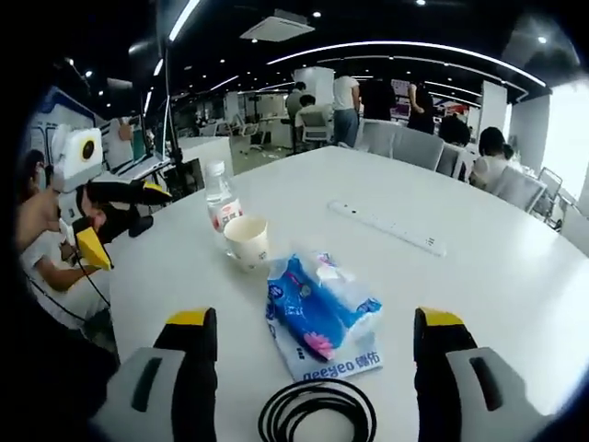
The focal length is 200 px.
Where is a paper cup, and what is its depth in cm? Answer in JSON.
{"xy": [252, 239], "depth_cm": 28.2}
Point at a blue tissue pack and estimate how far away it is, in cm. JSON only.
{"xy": [324, 308], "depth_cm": 20.5}
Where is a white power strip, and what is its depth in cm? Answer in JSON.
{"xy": [430, 244], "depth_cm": 37.3}
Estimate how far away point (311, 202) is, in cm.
53.7
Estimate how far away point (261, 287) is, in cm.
30.0
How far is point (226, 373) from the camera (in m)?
0.177
